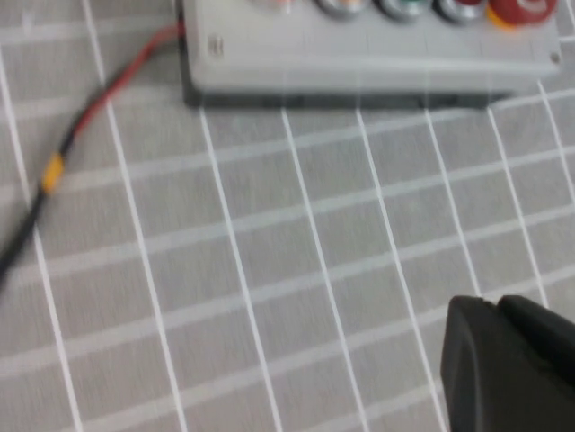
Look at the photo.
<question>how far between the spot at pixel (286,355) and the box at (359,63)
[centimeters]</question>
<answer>15.8 cm</answer>
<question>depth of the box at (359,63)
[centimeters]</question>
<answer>26.6 cm</answer>
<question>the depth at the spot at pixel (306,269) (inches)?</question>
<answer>12.2 in</answer>
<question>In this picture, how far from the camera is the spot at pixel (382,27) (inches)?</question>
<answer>10.6 in</answer>
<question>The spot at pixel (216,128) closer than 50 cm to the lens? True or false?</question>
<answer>True</answer>
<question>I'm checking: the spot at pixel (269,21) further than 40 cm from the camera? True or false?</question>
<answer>False</answer>
